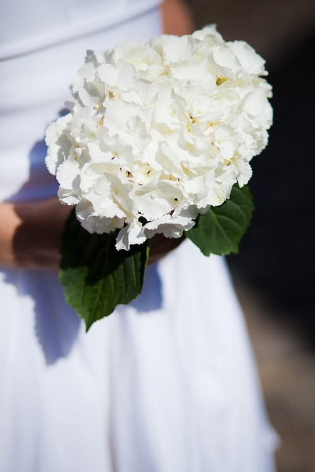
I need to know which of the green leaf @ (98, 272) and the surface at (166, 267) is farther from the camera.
the surface at (166, 267)
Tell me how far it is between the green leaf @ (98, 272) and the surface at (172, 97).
about 18.7 centimeters
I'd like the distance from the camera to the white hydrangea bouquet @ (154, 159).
about 73.5 centimeters
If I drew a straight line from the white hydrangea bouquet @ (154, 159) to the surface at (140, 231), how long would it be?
about 6.1 centimeters
